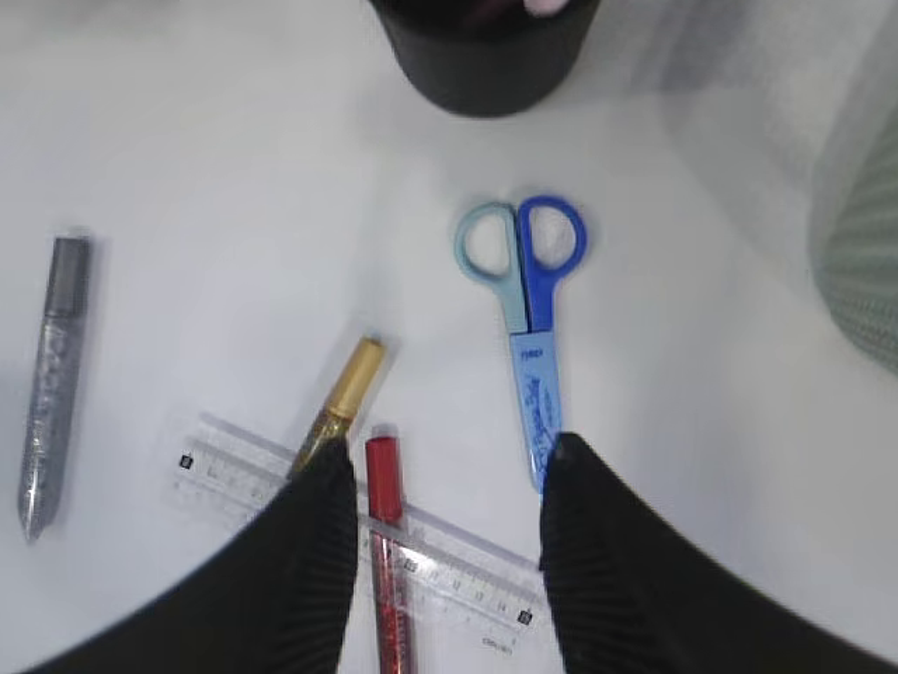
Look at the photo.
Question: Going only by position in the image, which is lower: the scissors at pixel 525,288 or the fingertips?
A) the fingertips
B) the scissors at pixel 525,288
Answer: A

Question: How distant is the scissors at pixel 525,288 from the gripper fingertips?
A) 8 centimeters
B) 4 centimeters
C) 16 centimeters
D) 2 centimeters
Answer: C

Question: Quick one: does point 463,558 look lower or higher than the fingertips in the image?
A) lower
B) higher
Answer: A

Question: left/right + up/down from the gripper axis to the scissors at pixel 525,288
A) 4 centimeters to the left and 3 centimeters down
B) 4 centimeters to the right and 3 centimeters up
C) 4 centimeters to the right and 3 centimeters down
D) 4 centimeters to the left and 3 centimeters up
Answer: C

